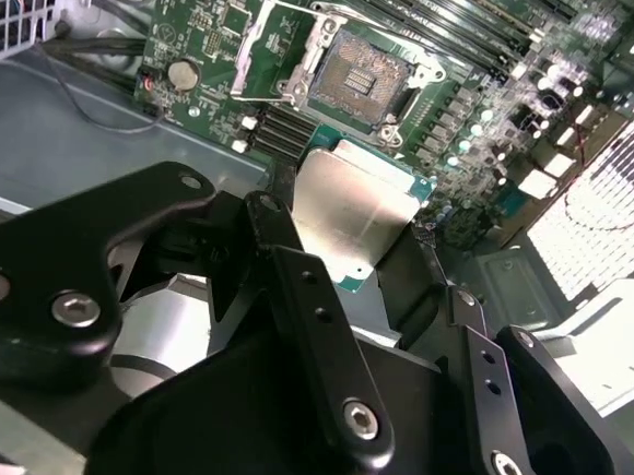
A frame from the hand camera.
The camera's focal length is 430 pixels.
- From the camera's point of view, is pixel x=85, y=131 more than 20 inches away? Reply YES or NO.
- NO.
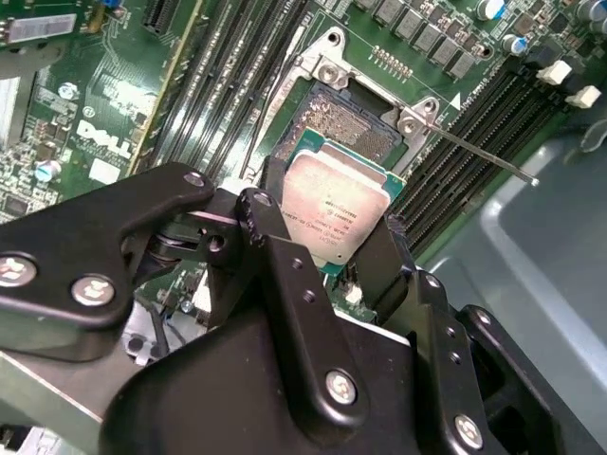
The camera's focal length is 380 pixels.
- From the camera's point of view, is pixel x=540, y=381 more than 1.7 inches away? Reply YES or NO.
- YES.
